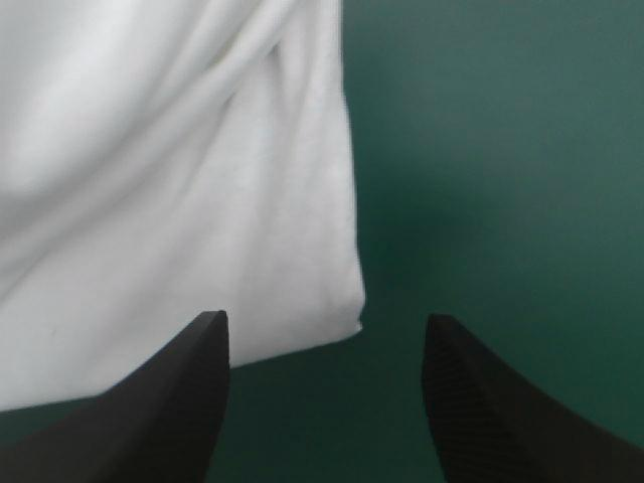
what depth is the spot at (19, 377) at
0.157 m
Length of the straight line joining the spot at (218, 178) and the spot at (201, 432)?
0.070 m
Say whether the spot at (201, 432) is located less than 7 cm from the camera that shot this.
no
